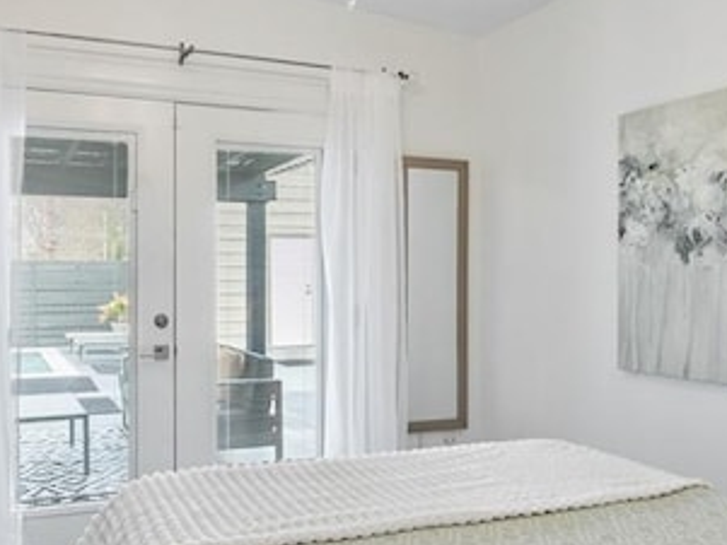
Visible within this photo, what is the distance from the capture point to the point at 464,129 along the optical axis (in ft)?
14.1

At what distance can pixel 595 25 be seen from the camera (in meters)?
3.54

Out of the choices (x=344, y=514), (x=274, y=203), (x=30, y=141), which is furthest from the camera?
(x=274, y=203)

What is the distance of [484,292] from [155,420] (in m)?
1.89

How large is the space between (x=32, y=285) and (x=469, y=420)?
244 centimetres

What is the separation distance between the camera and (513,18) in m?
4.00

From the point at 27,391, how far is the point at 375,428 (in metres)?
1.67

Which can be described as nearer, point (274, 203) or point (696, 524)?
point (696, 524)

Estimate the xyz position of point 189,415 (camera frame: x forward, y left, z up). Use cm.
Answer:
(355, 83, -68)

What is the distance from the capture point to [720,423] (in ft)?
9.90

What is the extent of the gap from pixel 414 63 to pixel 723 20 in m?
1.56

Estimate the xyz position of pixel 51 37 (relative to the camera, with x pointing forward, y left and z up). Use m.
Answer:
(3.18, 1.37, 1.04)

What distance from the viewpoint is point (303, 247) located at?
3870mm

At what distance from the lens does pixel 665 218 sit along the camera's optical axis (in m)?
3.16

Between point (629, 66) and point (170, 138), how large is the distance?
79.6 inches

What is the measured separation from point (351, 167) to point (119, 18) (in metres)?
1.31

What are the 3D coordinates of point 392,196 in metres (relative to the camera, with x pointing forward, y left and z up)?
(3.90, -0.13, 0.39)

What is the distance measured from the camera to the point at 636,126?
3307 mm

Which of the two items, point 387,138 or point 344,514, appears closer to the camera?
point 344,514

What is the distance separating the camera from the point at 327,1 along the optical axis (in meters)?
3.87

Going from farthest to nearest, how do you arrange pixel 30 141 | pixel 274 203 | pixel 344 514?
1. pixel 274 203
2. pixel 30 141
3. pixel 344 514

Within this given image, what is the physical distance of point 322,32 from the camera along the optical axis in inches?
152

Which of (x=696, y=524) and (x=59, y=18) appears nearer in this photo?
(x=696, y=524)
